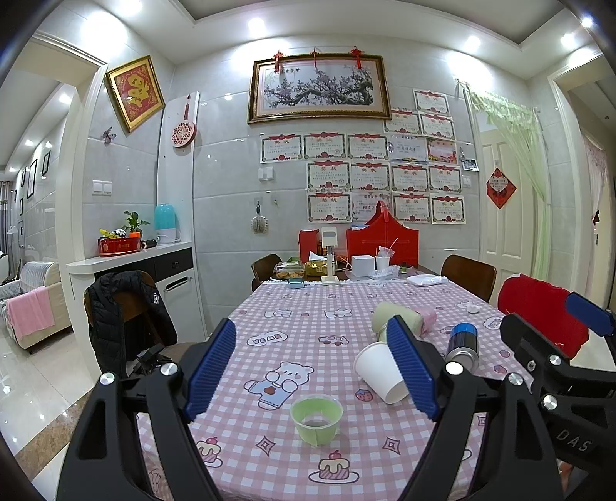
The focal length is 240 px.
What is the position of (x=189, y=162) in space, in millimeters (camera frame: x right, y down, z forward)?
(-852, -672, 1436)

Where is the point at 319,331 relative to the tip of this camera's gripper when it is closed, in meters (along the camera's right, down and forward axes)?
(0.023, 0.143, 0.423)

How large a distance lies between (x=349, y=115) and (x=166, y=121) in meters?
1.38

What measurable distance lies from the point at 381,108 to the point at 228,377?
162.9cm

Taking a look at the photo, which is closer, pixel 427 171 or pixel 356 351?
pixel 356 351

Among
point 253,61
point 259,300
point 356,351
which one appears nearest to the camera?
point 356,351

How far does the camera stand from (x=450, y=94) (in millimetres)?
1218

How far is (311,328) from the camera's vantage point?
575mm

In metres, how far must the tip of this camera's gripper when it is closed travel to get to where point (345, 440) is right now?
0.23

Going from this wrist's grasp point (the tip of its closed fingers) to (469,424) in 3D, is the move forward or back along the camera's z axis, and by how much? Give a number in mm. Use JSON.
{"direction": "back", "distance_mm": 86}

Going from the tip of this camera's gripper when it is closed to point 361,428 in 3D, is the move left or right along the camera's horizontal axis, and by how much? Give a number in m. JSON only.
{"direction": "right", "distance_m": 0.068}

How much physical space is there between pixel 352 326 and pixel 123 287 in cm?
92.6

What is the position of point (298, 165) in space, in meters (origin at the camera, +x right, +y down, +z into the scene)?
(-0.069, -0.575, 1.417)

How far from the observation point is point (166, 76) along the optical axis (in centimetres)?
127.5

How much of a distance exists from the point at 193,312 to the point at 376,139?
5.569 ft

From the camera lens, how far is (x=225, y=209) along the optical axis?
1.50 meters

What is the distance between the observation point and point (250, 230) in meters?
1.50

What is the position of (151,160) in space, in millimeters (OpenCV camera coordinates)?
(-1178, -719, 1374)

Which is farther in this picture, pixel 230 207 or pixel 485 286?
pixel 230 207

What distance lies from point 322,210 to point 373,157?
1.578 feet

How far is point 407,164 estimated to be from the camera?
1353mm

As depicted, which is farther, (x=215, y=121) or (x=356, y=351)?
(x=215, y=121)

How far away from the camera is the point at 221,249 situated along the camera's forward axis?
1541 mm

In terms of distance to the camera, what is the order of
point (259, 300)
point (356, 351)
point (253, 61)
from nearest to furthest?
point (356, 351)
point (259, 300)
point (253, 61)

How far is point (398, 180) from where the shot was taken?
137.7 centimetres

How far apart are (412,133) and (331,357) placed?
58.37 inches

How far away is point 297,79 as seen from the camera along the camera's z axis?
130.0 cm
